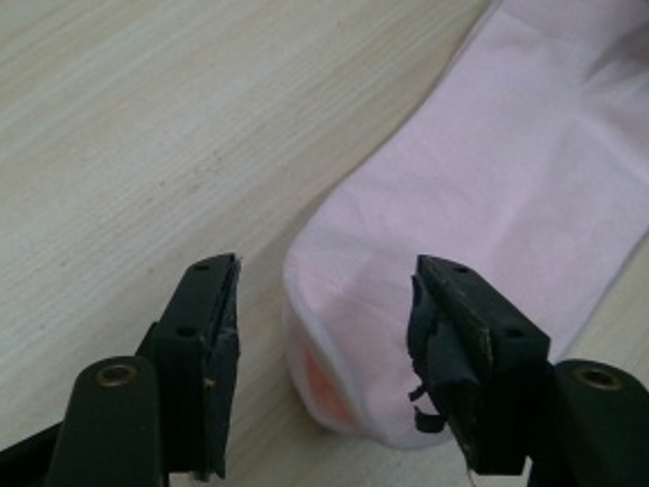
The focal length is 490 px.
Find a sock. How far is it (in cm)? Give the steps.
Location: (483, 204)
Endpoints: (410, 120), (600, 294)
Span in pixels = √((600 - 410)² + (294 - 120)²) = 258 px
Actual span ≈ 8.5 cm
Distance from the camera = focal length · actual span / span in pixels = 490 · 8.5 / 258 = 16.1 cm
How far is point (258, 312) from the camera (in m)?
0.149
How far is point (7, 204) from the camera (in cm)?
14.9
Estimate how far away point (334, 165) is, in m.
0.167
